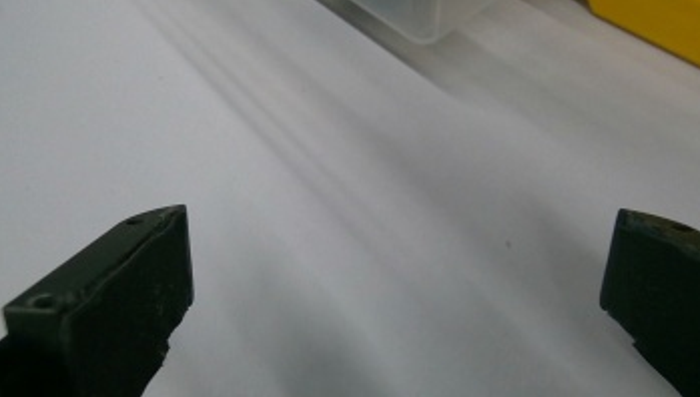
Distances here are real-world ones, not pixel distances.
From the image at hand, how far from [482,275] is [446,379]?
32 mm

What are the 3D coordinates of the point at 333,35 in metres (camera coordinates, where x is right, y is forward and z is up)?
(-0.007, 0.186, 0.071)

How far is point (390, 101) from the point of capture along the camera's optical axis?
165 mm

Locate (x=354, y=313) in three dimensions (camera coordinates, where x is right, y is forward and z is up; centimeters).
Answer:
(0.1, 12.6, -3.3)

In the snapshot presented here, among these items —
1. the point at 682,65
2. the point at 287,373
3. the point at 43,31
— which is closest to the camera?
the point at 287,373

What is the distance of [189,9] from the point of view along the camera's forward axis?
201 millimetres

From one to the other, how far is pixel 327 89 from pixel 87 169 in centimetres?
9.3

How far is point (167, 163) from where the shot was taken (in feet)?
0.52

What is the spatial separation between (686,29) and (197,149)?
186 mm

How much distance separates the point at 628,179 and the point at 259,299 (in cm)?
12.5

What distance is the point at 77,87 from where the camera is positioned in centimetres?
17.9

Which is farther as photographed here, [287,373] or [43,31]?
[43,31]

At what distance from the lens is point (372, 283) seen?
13.0 centimetres

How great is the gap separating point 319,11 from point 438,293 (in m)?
0.14

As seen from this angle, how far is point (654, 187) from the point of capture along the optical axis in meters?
0.14

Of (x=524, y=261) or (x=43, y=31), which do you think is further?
(x=43, y=31)

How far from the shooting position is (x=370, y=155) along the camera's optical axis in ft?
0.50

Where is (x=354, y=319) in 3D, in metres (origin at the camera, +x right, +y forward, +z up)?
(0.001, 0.125, -0.035)

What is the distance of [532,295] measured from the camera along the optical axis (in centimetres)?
12.6

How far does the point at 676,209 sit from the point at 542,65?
0.07 m

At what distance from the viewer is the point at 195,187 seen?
0.15 metres

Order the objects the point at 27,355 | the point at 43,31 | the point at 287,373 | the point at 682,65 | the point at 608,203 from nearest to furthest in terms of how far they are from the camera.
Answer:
the point at 27,355
the point at 287,373
the point at 608,203
the point at 682,65
the point at 43,31

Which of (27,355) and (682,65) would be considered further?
(682,65)
